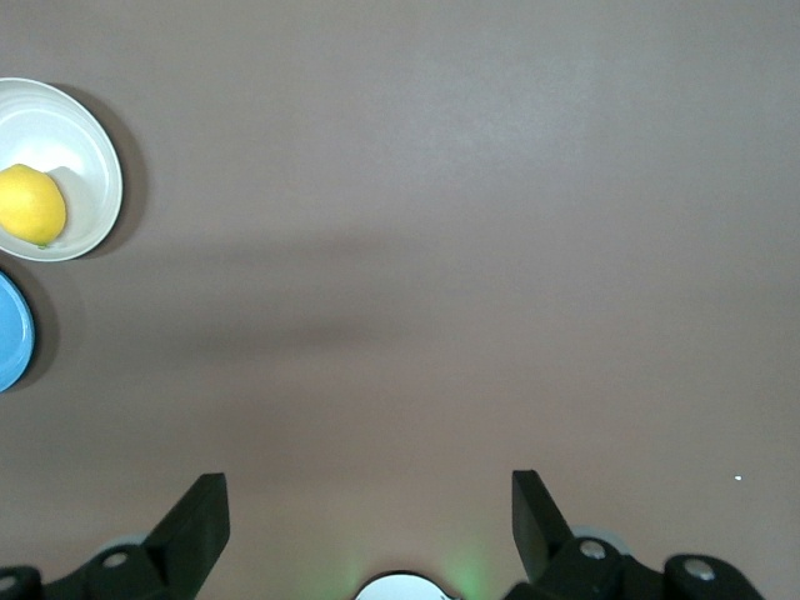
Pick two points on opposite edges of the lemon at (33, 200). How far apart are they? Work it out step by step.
Real size ≈ 7.9 cm
Endpoints: (33, 169), (33, 243)
Size in the image = 243 - 169 = 74 px
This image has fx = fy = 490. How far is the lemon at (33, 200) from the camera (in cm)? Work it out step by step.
Depth = focal length * real size / size in the image = 490 * 7.9 / 74 = 52.3 cm
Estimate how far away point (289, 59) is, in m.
0.52
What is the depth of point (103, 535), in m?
0.66
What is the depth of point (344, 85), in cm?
52.2
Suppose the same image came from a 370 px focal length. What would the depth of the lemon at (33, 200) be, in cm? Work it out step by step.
Depth = focal length * real size / size in the image = 370 * 7.9 / 74 = 39.5 cm
